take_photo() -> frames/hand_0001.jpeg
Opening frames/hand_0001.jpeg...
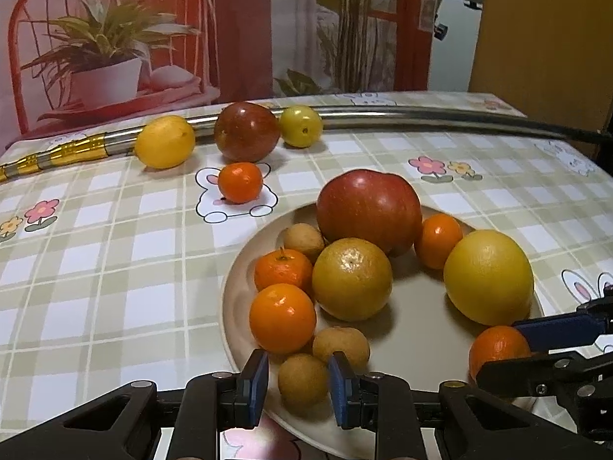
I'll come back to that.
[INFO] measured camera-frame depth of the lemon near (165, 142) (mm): 322
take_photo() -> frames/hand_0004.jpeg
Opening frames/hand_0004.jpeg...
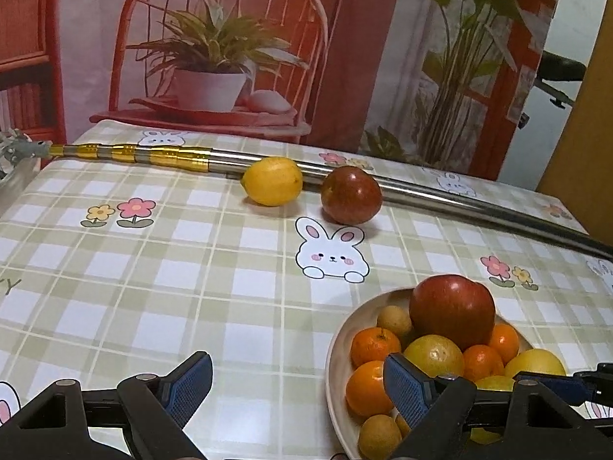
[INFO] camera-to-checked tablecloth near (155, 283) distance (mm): 285
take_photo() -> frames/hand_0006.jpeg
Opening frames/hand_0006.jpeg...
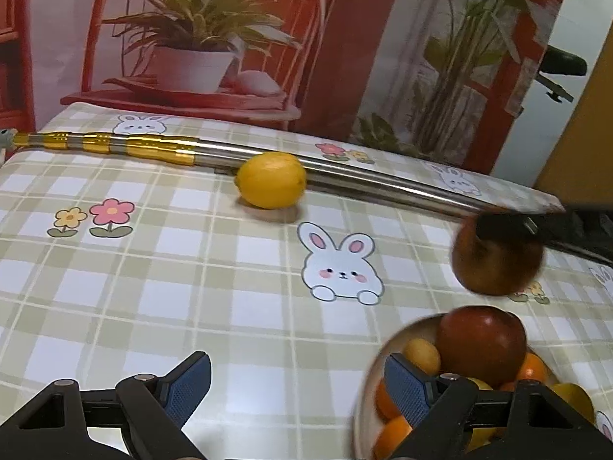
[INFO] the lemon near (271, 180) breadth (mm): 64
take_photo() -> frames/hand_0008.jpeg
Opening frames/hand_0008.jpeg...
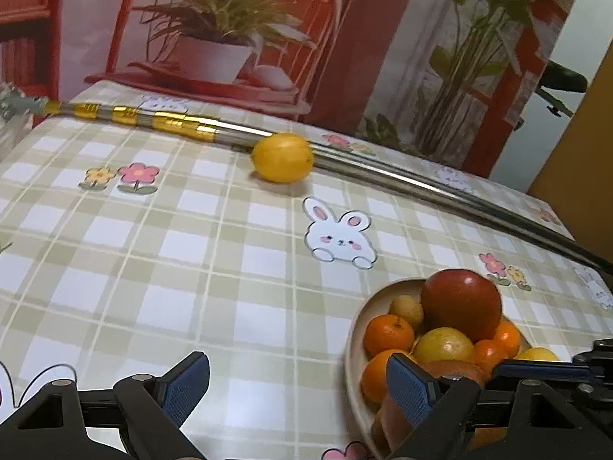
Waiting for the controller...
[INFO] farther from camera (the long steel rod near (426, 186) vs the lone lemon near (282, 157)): long steel rod
